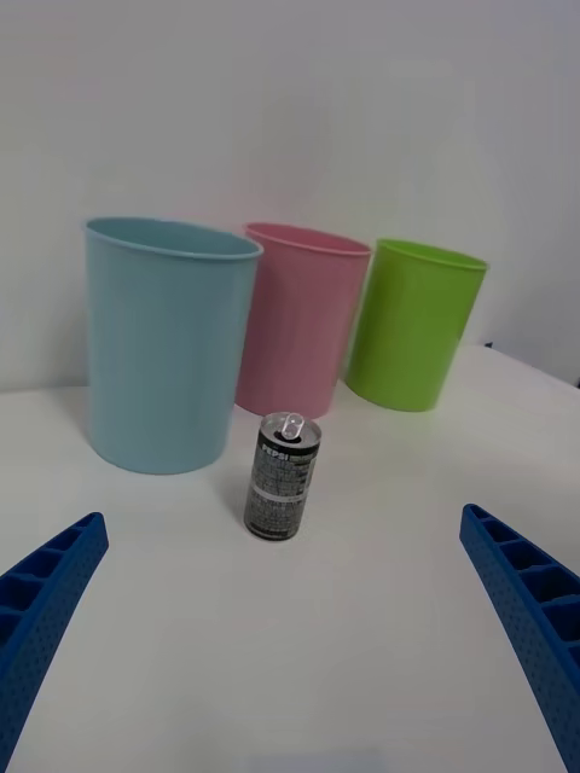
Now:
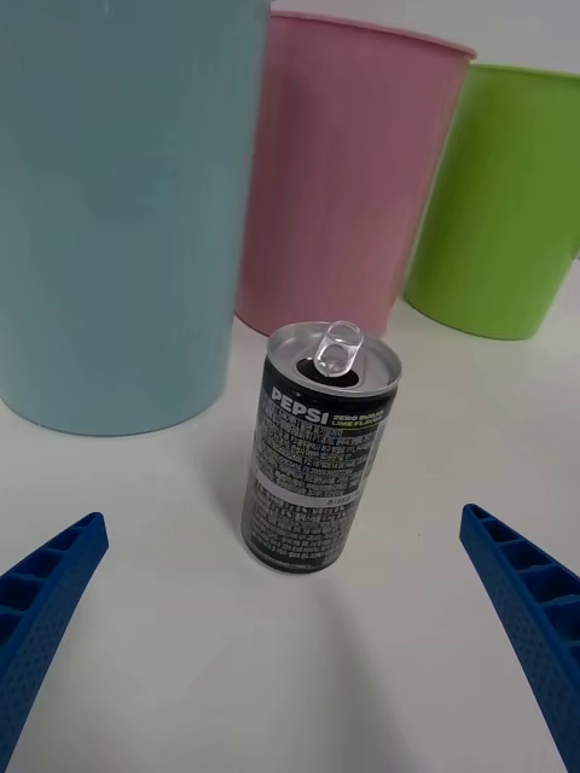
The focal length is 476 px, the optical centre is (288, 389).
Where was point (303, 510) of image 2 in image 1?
[277, 503]
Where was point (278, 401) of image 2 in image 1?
[265, 450]
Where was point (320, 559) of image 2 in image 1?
[286, 532]
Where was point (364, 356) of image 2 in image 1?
[304, 429]
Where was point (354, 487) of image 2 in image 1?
[301, 492]
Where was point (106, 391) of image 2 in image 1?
[167, 447]
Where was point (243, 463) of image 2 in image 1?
[242, 488]
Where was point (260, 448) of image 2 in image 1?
[256, 473]
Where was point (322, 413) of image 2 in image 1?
[285, 455]
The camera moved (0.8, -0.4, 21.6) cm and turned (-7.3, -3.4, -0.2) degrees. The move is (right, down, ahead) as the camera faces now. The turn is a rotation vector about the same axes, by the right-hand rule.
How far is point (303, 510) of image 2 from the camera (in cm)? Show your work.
In image 1: (277, 503)
Lens distortion: small
With the camera's turn undone = (277, 503) rotated by (7.3, 3.4, 0.2) degrees = (305, 440)
Disparity in y = 440 − 510 = -70 px
Pixels from centre = 440 − 389 = 51 px
Depth = (focal length × move down − pixels from centre × move ahead) / disparity = (476 × (-0.4) − 51 × 21.6) / (-70) = (-190.4 − 1101.6) / (-70) = -1292 / (-70) = 18.5 cm
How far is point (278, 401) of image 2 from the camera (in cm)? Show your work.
In image 1: (265, 450)
Lens distortion: small
With the camera's turn undone = (265, 450) rotated by (7.3, 3.4, 0.2) degrees = (293, 389)
Disparity in x = 293 − 278 = 15 px
Pixels from centre = 293 − 288 = 5 px
Depth = (focal length × move right − pixels from centre × move ahead) / disparity = (476 × 0.8 − 5 × 21.6) / 15 = (380.8 − 108) / 15 = 272.8 / 15 = 18.2 cm
